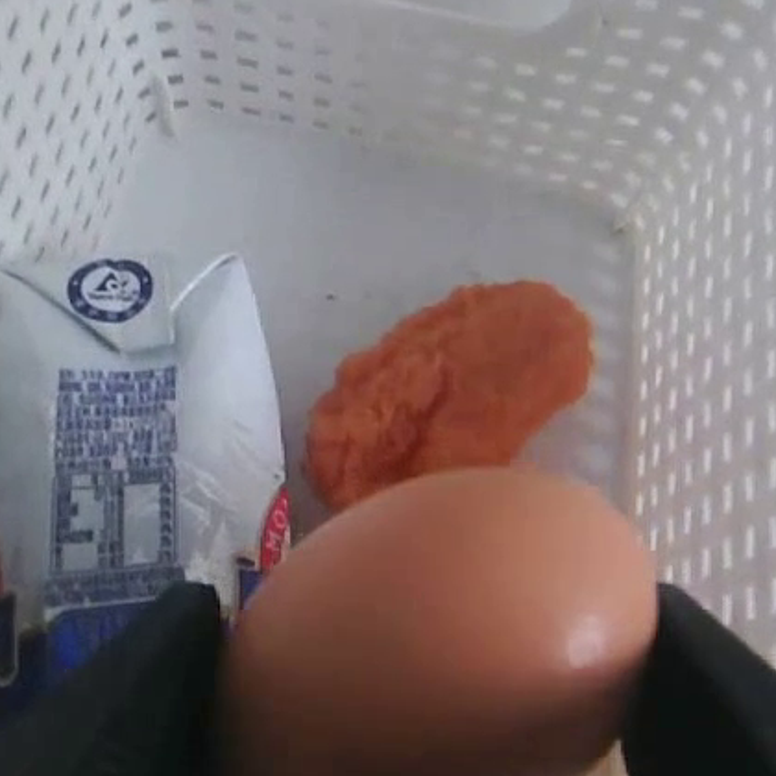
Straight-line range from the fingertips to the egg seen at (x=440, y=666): 3.4 centimetres.
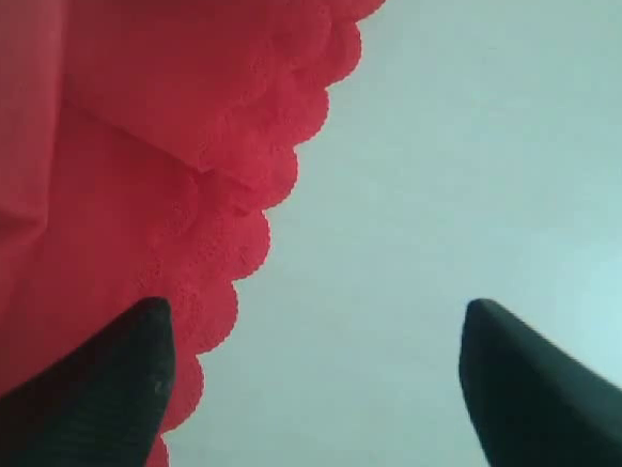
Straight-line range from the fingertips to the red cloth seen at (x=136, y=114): 16.2 centimetres.
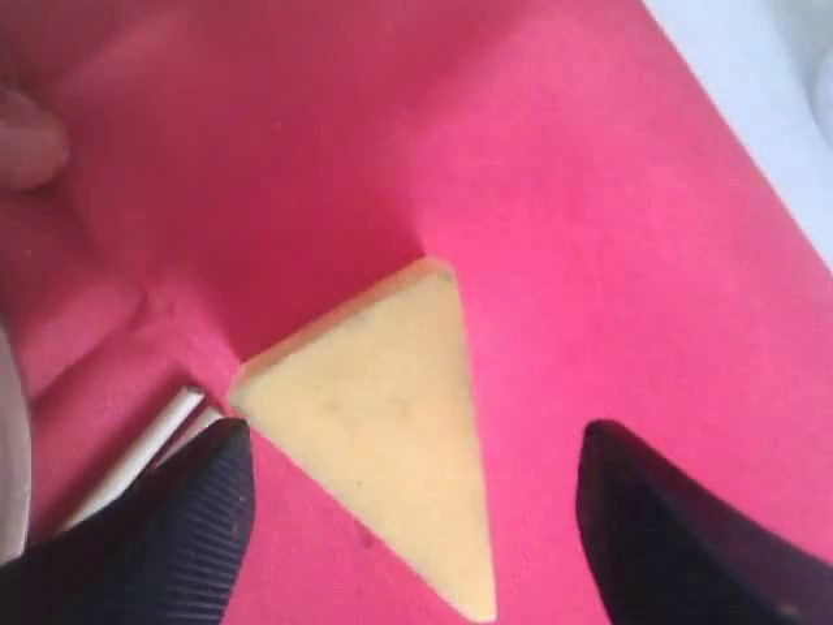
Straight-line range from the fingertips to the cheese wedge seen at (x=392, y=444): 0.8 centimetres.
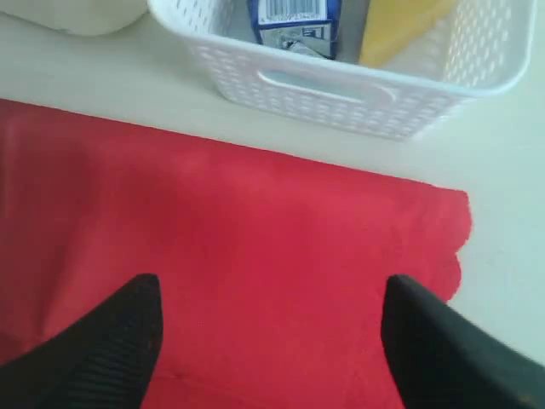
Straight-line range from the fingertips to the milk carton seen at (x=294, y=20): 14.3 centimetres.
